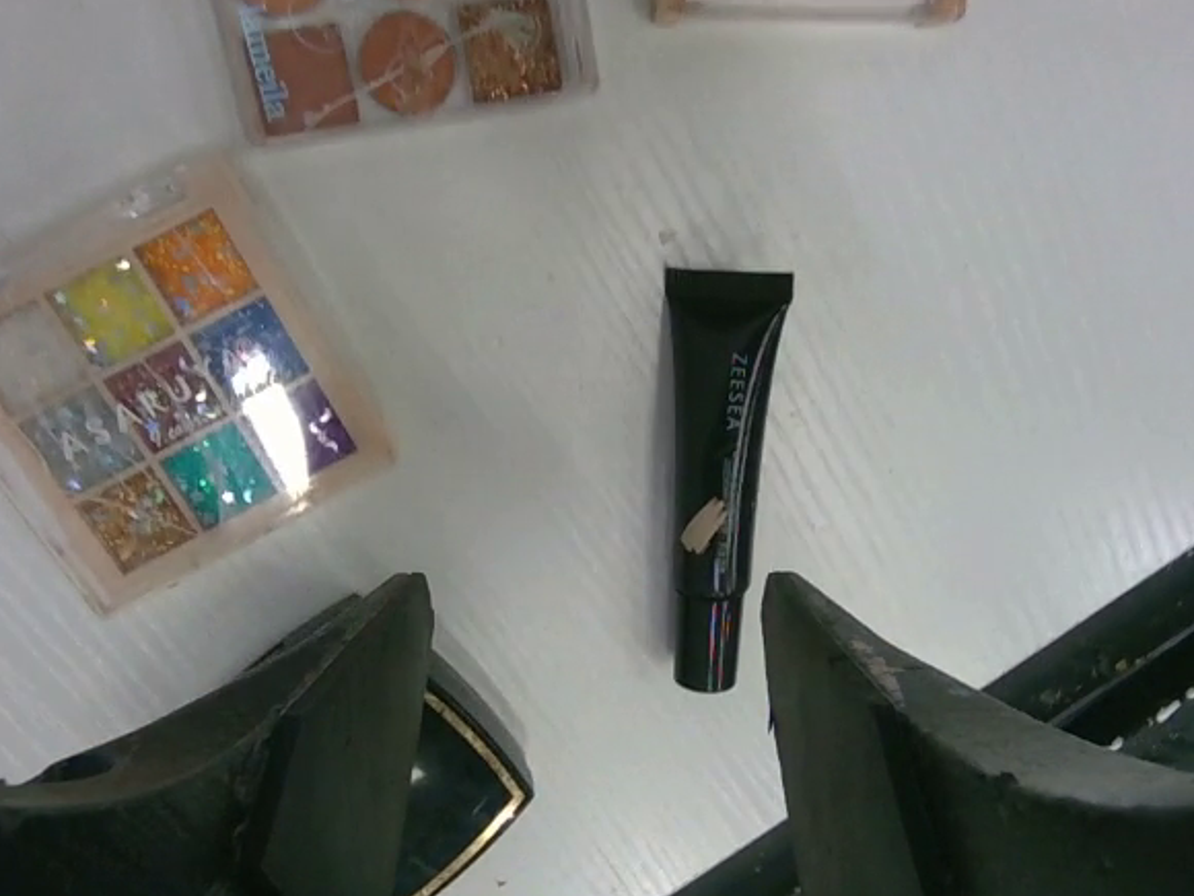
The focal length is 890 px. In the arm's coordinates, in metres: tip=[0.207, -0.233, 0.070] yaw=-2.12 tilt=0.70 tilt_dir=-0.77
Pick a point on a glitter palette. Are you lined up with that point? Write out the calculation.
Glitter palette: pixel (359, 52)
Spot straight below the gripper: (550, 505)
Gap right in the image ≈ -0.037 m
Gap up in the image ≈ 0.095 m
Image right, in the arm's axes = (cos(yaw), sin(yaw)) = (cos(-2.12), sin(-2.12)) = (-0.522, -0.853)
Image up, in the arm's axes = (-sin(yaw), cos(yaw)) = (0.853, -0.522)
Move = gap right × image right + gap up × image up = -0.037 × (-0.522, -0.853) + 0.095 × (0.853, -0.522) = (0.100, -0.018) m
New position = tip + move = (0.207, -0.233) + (0.100, -0.018) = (0.307, -0.251) m
Length of the move = √(0.100² + (-0.018)²) = 0.102 m
Lined up (within 0.02 m)? 0.102 ≥ 0.02, so no
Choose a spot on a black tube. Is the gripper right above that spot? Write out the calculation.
Black tube: pixel (723, 303)
Spot straight below the gripper: (550, 505)
Gap right in the image ≈ 0.036 m
Gap up in the image ≈ 0.046 m
Image right, in the arm's axes = (cos(yaw), sin(yaw)) = (cos(-2.12), sin(-2.12)) = (-0.522, -0.853)
Image up, in the arm's axes = (-sin(yaw), cos(yaw)) = (0.853, -0.522)
Move = gap right × image right + gap up × image up = 0.036 × (-0.522, -0.853) + 0.046 × (0.853, -0.522) = (0.020, -0.055) m
New position = tip + move = (0.207, -0.233) + (0.020, -0.055) = (0.227, -0.288) m
Length of the move = √(0.020² + (-0.055)²) = 0.059 m
Lined up (within 0.02 m)? 0.059 ≥ 0.02, so no
